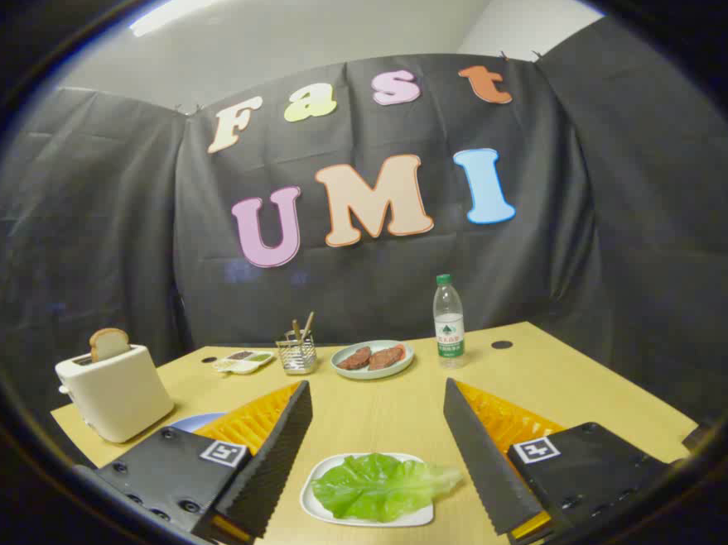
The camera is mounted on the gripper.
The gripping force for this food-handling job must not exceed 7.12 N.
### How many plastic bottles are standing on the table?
One bottle

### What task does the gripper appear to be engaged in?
The gripper appears to be preparing food, possibly assembling a sandwich.

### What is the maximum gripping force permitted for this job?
The maximum permitted gripping force is 7.12 N.

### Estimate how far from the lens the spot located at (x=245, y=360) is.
70.1 cm

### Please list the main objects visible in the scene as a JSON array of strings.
["toaster", "bread", "leafy green vegetable", "white dish", "plate of brown food", "plastic bottle", "metal utensil holder", "sectioned dish", "table", "black curtain", "colored letters", "gripper jaws"]

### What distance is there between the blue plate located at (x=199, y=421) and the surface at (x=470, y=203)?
101.6 cm

